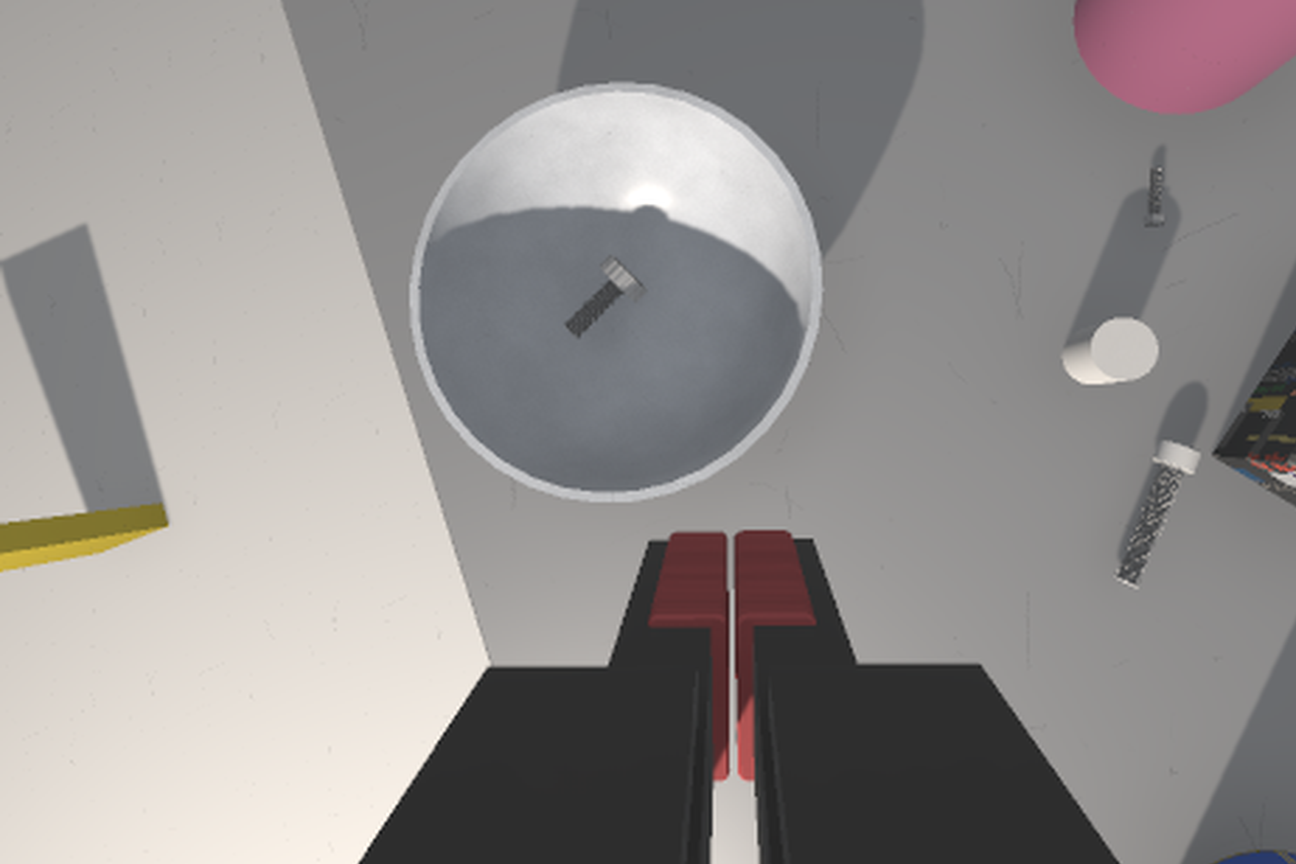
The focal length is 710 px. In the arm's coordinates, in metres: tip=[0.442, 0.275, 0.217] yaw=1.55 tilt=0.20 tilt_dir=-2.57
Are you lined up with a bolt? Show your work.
Bolt: pixel (604, 295)
Spot straight below the gripper: (771, 505)
Error right in the image ≈ -0.060 m
Error up in the image ≈ 0.078 m
Image right, in the arm's axes = (cos(yaw), sin(yaw)) = (cos(1.55), sin(1.55)) = (0.021, 1.000)
Image up, in the arm's axes = (-sin(yaw), cos(yaw)) = (-1.000, 0.021)
Move = error right × image right + error up × image up = -0.060 × (0.021, 1.000) + 0.078 × (-1.000, 0.021) = (-0.079, -0.058) m
Goal = tip + move = (0.442, 0.275) + (-0.079, -0.058) = (0.363, 0.217) m
Distance to move = √((-0.079)² + (-0.058)²) = 0.098 m
Lined up (within 0.02 m)? 0.098 ≥ 0.02, so no
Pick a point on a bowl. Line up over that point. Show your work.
Bowl: pixel (640, 354)
Spot straight below the gripper: (771, 505)
Error right in the image ≈ -0.048 m
Error up in the image ≈ 0.057 m
Image right, in the arm's axes = (cos(yaw), sin(yaw)) = (cos(1.55), sin(1.55)) = (0.021, 1.000)
Image up, in the arm's axes = (-sin(yaw), cos(yaw)) = (-1.000, 0.021)
Move = error right × image right + error up × image up = -0.048 × (0.021, 1.000) + 0.057 × (-1.000, 0.021) = (-0.058, -0.047) m
Goal = tip + move = (0.442, 0.275) + (-0.058, -0.047) = (0.384, 0.228) m
Distance to move = √((-0.058)² + (-0.047)²) = 0.075 m
Lined up before the move (within 0.02 m)? 0.075 ≥ 0.02, so no
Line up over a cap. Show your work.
Cap: pixel (1112, 352)
Spot straight below the gripper: (771, 505)
Error right in the image ≈ 0.111 m
Error up in the image ≈ 0.052 m
Image right, in the arm's axes = (cos(yaw), sin(yaw)) = (cos(1.55), sin(1.55)) = (0.021, 1.000)
Image up, in the arm's axes = (-sin(yaw), cos(yaw)) = (-1.000, 0.021)
Move = error right × image right + error up × image up = 0.111 × (0.021, 1.000) + 0.052 × (-1.000, 0.021) = (-0.050, 0.112) m
Goal = tip + move = (0.442, 0.275) + (-0.050, 0.112) = (0.392, 0.387) m
Distance to move = √((-0.050)² + 0.112²) = 0.123 m
Lined up before the move (within 0.02 m)? 0.123 ≥ 0.02, so no
